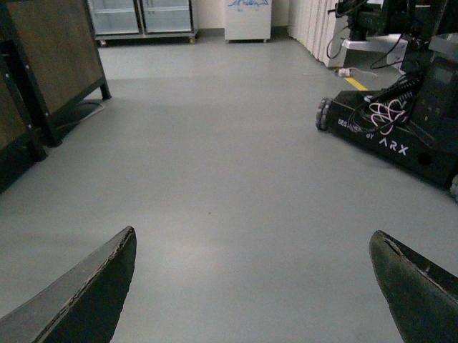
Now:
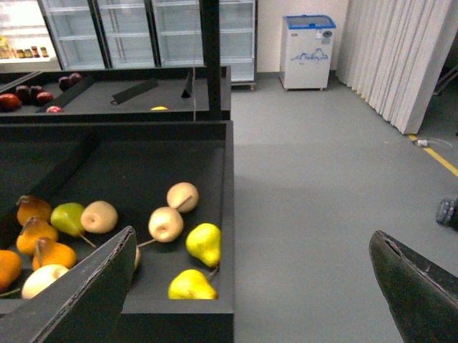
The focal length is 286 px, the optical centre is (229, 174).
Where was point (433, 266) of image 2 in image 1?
on the gripper
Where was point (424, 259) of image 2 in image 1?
on the gripper
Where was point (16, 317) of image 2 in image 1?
on the gripper
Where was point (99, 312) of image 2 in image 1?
on the gripper
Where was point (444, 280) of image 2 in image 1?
on the gripper
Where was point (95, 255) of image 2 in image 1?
on the gripper
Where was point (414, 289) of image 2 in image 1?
on the gripper
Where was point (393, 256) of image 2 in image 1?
on the gripper
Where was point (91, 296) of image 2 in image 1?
on the gripper
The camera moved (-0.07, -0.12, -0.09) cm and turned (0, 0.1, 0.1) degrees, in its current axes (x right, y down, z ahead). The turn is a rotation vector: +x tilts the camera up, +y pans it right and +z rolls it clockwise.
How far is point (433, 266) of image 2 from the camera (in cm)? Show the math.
Same point in image 1: it moves with the camera, so can't triangulate
Depth by eye ≈ 7.9 cm
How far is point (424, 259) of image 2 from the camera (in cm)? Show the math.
Same point in image 1: it moves with the camera, so can't triangulate
Depth by eye ≈ 8.2 cm
